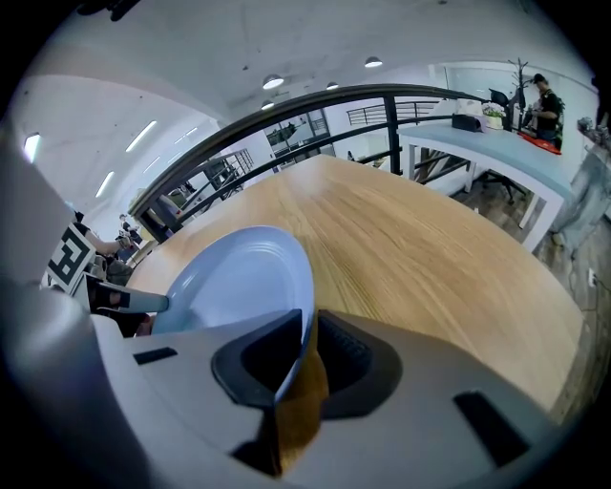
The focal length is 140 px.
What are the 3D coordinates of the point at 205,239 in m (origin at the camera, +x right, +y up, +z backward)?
(-0.286, 0.002, -0.338)

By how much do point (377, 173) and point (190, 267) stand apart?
0.399 m

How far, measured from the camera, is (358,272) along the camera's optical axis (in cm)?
14.1

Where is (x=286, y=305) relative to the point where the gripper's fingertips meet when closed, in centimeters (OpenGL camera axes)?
(-1.8, -1.3, -3.1)

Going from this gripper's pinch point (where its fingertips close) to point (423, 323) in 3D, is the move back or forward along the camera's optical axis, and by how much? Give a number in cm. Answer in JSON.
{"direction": "back", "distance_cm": 1.9}

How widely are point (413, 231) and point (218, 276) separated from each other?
270 mm

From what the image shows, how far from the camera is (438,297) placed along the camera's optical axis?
9.5 cm

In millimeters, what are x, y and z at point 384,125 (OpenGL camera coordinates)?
(416, 656, -642)

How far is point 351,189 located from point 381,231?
12.8 cm

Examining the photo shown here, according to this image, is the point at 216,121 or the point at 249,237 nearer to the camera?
the point at 249,237

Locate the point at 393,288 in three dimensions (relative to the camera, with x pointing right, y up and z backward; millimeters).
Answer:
(75, -44, -116)

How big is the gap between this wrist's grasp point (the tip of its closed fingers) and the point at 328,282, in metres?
0.046

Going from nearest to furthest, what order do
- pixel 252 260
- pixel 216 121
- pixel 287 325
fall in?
pixel 287 325 < pixel 252 260 < pixel 216 121

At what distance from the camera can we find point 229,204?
46.7 centimetres

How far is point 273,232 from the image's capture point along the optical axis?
0.567 feet

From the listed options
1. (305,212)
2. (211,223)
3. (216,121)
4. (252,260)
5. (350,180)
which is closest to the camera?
(252,260)

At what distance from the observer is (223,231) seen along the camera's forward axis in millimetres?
324

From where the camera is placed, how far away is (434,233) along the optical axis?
0.451 ft

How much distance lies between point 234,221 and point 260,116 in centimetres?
46.8

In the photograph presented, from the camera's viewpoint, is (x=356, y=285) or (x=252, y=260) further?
(x=252, y=260)

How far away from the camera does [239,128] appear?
1.515ft

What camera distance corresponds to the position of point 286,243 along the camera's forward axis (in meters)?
0.157

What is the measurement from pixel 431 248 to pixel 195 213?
90.5 cm

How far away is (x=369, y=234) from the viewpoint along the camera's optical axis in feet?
0.560

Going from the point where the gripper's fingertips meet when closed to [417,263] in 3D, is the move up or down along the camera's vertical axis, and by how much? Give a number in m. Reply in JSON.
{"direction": "up", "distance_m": 0.030}

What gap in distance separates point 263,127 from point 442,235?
693mm

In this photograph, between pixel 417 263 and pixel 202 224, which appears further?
pixel 202 224
